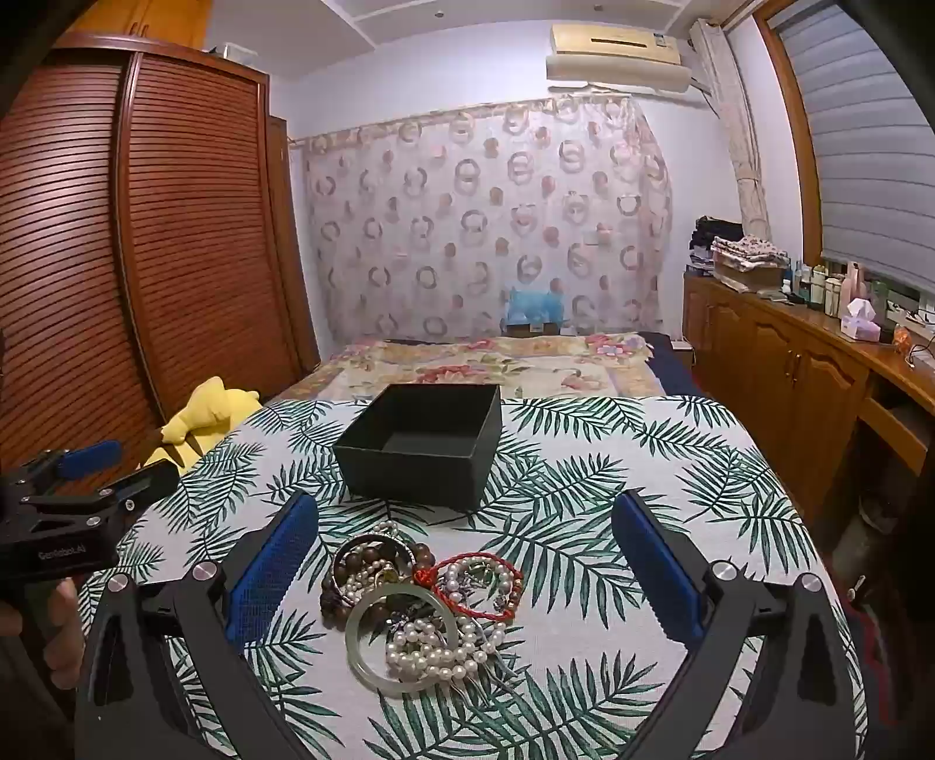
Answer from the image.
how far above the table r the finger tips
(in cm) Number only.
12.6
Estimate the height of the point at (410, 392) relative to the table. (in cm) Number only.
4.7
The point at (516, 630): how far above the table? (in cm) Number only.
0.0
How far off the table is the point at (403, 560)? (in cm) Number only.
1.6
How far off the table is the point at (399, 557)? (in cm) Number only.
1.5
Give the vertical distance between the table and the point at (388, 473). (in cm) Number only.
3.4
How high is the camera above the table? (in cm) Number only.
21.6
